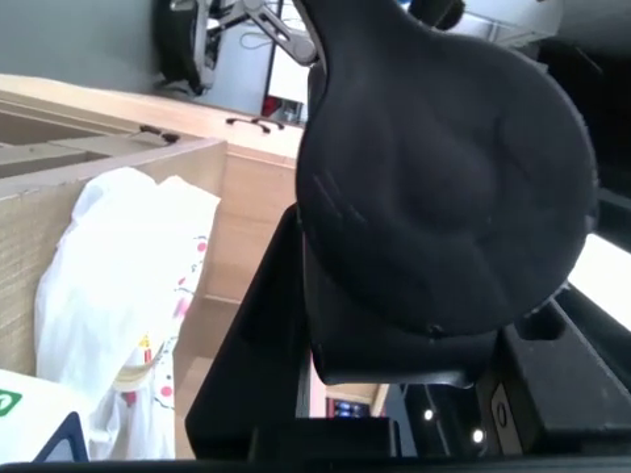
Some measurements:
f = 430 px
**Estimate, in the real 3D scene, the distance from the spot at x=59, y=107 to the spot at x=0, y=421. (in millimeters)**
744 mm.

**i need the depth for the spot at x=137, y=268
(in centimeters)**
31.8 cm.

